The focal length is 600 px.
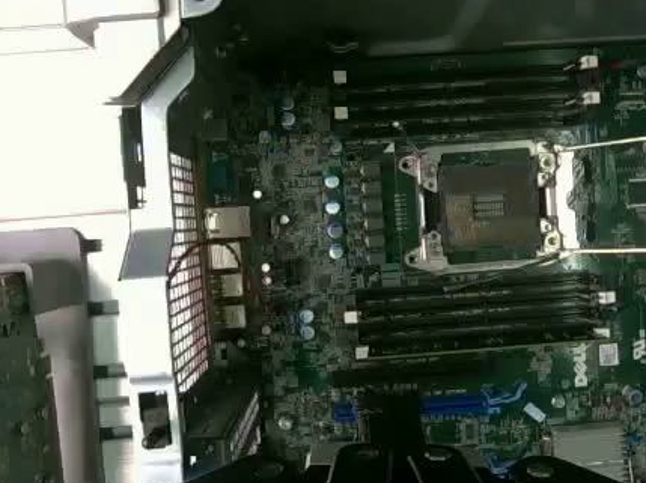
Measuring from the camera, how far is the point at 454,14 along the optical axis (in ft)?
0.919

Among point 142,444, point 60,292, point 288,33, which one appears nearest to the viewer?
point 142,444

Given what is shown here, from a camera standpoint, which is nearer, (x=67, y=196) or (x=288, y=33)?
(x=288, y=33)

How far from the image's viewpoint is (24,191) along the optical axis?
1.244 ft

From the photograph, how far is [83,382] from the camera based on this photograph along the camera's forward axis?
378mm

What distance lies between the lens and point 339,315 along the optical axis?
1.155ft

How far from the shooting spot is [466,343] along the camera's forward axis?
0.349 metres

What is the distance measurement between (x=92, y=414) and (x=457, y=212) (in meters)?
0.258

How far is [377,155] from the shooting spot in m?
0.350

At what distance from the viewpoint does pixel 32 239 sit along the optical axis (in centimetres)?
37.5

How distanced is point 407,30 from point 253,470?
0.256 meters

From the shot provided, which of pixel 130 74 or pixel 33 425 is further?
pixel 33 425

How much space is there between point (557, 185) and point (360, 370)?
0.522 feet

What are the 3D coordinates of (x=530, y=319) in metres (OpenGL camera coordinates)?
(0.124, -0.047, -0.347)

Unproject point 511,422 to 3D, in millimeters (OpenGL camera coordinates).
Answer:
(114, -109, -353)

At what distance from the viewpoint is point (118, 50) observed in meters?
0.206

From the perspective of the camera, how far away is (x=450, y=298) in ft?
1.146

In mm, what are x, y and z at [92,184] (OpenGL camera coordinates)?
(-143, 36, -377)

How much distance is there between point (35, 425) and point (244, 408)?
126 millimetres

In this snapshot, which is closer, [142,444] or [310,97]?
[142,444]

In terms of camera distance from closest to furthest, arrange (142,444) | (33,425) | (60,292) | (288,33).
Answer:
1. (142,444)
2. (288,33)
3. (33,425)
4. (60,292)

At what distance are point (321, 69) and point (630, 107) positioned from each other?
0.611ft

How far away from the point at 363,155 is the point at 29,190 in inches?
8.28
